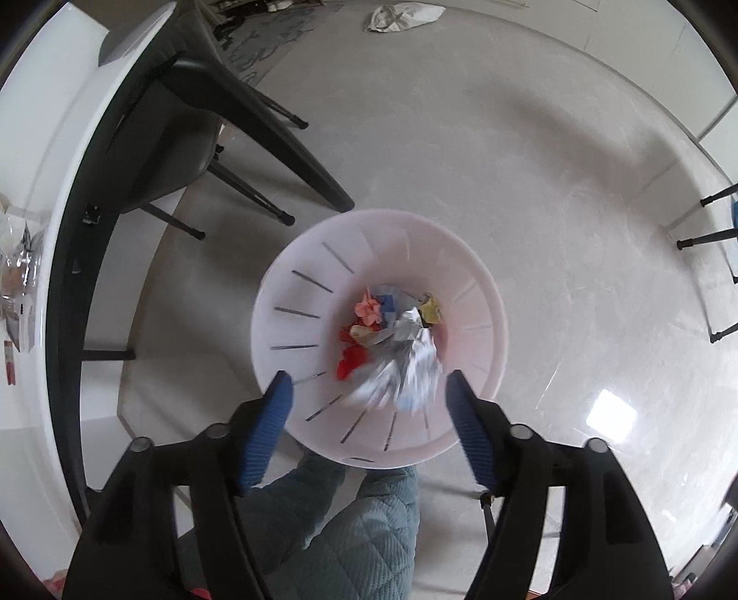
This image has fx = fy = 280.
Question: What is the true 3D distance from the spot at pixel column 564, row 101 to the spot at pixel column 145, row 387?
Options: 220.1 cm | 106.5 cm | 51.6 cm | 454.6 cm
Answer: 220.1 cm

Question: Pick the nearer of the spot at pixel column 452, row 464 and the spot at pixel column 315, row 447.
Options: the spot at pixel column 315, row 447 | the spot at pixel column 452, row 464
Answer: the spot at pixel column 315, row 447

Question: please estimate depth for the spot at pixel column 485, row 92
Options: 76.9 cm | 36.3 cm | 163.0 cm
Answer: 76.9 cm

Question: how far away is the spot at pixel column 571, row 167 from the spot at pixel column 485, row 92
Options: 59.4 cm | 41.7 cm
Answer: 41.7 cm

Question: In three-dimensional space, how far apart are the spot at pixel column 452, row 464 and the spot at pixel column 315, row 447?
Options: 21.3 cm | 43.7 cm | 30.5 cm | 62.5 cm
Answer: 62.5 cm

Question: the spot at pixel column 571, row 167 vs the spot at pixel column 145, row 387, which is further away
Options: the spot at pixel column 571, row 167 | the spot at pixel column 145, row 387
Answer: the spot at pixel column 145, row 387

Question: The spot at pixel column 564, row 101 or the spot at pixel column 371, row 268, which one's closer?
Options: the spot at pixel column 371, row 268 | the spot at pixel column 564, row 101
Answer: the spot at pixel column 371, row 268

